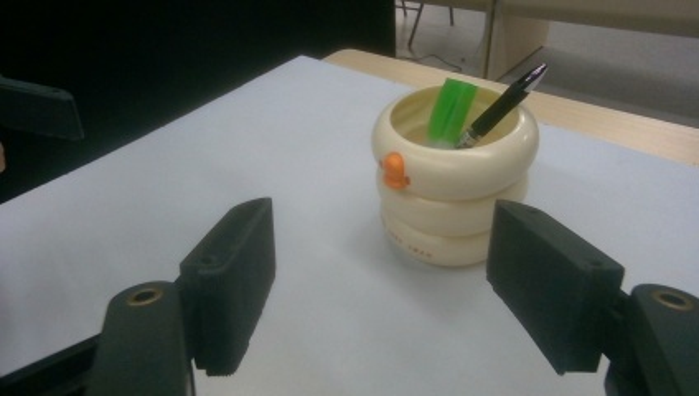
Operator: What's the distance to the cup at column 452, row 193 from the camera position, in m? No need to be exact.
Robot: ~0.20 meters
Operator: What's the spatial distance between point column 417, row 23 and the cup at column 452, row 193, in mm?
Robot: ~2532 millimeters
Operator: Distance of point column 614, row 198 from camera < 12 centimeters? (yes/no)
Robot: no
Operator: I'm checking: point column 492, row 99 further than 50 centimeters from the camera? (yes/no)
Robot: no
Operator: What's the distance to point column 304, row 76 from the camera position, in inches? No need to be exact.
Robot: ~21 inches
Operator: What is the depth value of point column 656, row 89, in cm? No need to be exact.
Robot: ~157 centimeters
